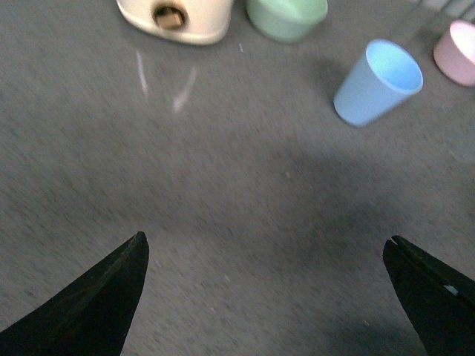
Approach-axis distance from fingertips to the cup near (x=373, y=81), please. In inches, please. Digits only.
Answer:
10.2
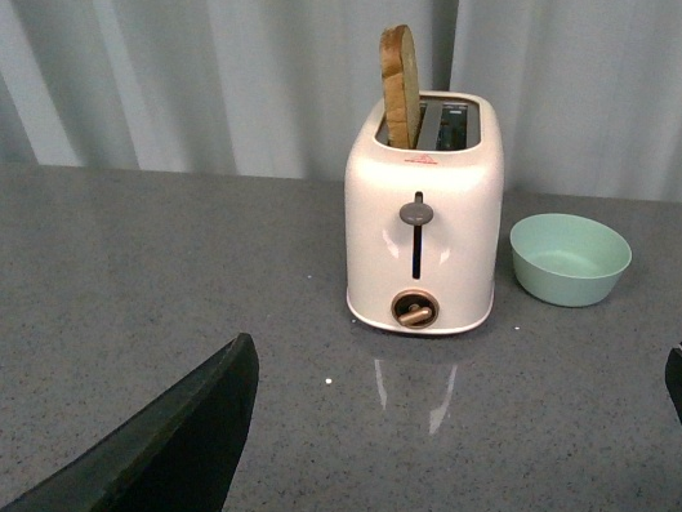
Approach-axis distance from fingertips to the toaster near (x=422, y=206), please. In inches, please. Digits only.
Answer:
9.8
